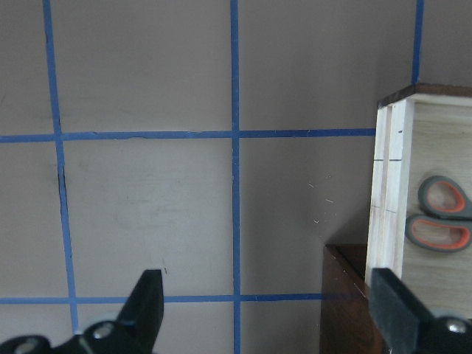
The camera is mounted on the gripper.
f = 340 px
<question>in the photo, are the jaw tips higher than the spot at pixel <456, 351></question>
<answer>yes</answer>
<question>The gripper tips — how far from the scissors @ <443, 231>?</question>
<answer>333 millimeters</answer>
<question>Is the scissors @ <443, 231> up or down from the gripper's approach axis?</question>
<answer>down</answer>
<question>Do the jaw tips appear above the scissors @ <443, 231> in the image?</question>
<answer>no</answer>
